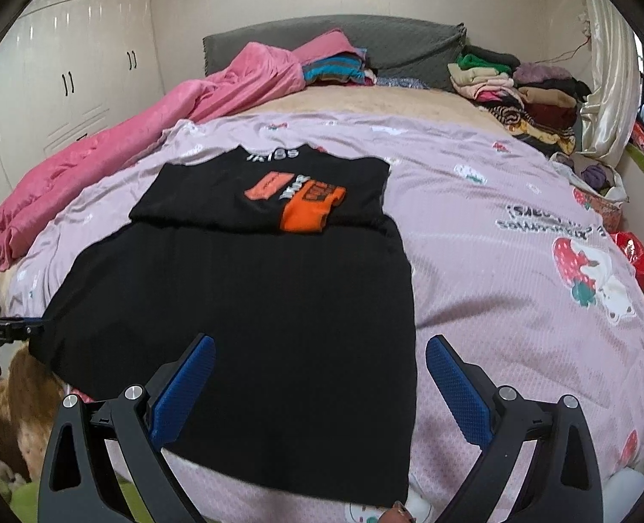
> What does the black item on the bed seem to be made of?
It seems to be made of fabric.
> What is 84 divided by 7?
It's 12.
> Compute the depth of the pink blanket at (x=152, y=134) in camera coordinates.
approx. 64.3 cm
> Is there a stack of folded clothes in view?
Yes, there is a stack of folded clothes near the head of the bed.
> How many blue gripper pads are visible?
There are two blue gripper pads.
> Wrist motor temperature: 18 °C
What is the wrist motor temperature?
The wrist motor temperature is 18 °C.
> How far back from the lens is the garment at (x=246, y=317)?
approx. 20.0 cm
